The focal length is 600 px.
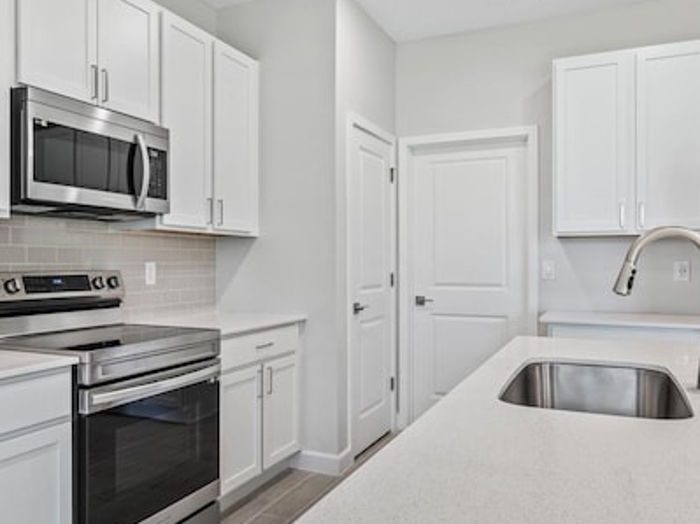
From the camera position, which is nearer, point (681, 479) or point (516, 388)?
point (681, 479)

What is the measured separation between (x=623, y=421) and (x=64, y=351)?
5.45ft

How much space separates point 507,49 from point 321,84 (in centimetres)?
145

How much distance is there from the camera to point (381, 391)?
160 inches

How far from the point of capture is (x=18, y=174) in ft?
6.82

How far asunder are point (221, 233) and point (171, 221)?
0.42 meters

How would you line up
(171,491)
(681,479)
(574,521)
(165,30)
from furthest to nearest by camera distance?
(165,30)
(171,491)
(681,479)
(574,521)

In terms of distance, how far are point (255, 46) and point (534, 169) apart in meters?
1.93

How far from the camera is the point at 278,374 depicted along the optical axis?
3162 mm

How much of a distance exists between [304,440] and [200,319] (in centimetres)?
97

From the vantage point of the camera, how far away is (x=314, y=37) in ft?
11.2

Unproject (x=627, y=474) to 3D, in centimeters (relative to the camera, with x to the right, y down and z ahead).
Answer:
(41, 31, 91)

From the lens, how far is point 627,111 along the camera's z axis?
3464 millimetres

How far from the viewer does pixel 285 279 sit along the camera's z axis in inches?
136

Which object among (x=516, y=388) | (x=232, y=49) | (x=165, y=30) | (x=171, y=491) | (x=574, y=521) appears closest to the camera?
(x=574, y=521)

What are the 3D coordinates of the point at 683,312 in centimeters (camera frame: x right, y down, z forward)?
(196, 30, 365)

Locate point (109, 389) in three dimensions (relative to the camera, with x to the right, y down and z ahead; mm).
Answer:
(-813, 433, 1993)

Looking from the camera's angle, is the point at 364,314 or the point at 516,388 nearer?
the point at 516,388

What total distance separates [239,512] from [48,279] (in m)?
1.41

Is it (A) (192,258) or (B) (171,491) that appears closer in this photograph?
(B) (171,491)

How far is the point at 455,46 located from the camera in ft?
13.7

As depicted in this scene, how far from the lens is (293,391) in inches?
131

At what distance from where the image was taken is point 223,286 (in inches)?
143
